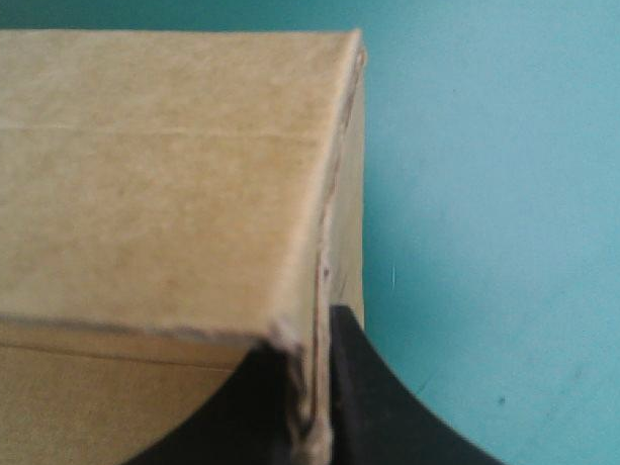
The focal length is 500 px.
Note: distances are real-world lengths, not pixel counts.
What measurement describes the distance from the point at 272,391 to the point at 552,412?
20.8 centimetres

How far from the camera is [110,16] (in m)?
0.29

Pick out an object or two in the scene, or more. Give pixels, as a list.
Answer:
- board (157, 184)

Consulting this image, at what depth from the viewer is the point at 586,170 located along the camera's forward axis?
0.796ft

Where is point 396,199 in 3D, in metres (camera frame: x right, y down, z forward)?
(0.045, -0.017, 0.257)

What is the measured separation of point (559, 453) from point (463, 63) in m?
0.19

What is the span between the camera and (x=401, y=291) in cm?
25.5

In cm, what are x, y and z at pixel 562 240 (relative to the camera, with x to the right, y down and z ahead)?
(12.2, 0.3, 24.4)

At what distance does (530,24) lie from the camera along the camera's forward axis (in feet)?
0.82

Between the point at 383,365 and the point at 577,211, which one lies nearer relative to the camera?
the point at 383,365

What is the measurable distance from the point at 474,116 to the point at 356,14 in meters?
0.08

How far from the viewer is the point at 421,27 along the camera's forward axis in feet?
0.85

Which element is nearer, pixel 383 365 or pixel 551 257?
pixel 383 365

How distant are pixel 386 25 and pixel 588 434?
22.2 centimetres

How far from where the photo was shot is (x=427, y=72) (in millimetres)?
257

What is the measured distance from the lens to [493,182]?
0.25 metres

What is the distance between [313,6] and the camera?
0.880 feet
